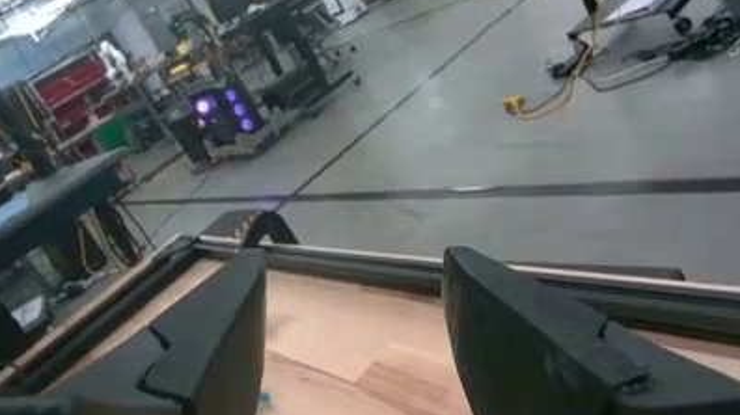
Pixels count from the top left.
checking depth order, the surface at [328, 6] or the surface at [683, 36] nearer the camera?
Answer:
surface at [683, 36]
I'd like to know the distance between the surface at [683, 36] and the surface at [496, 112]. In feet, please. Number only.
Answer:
3.0
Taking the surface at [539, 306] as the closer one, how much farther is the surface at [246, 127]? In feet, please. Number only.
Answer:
16.0
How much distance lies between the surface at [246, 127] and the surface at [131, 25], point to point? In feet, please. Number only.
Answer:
4.4
